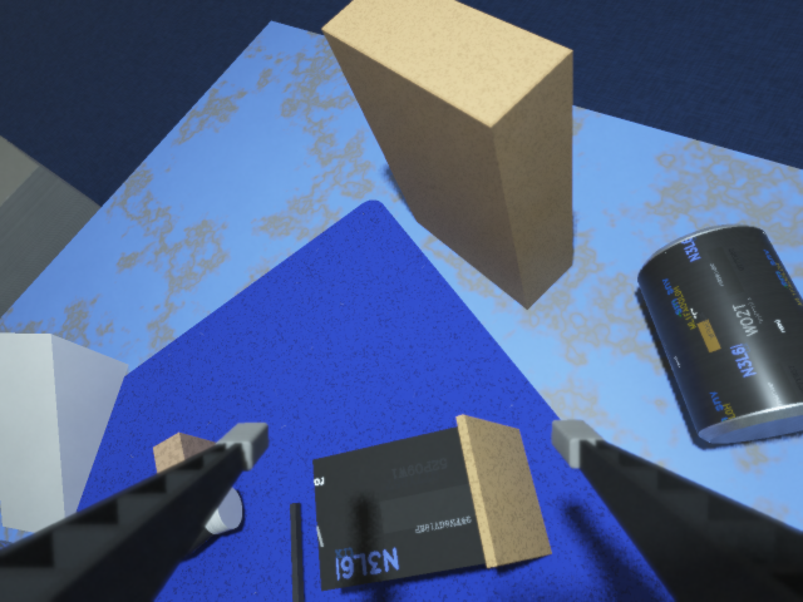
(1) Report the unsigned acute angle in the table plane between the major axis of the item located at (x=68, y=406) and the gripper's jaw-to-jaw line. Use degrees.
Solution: 82°
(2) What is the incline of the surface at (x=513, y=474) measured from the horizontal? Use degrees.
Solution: 71°
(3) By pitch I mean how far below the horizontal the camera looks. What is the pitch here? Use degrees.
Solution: 59°
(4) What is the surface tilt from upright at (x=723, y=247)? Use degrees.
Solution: 89°
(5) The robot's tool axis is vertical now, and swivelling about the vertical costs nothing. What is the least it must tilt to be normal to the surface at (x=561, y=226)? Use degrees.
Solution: 90°
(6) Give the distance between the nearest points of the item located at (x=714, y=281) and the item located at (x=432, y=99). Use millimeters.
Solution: 48 millimeters
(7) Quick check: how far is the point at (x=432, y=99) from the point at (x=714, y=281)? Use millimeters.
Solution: 181 millimeters
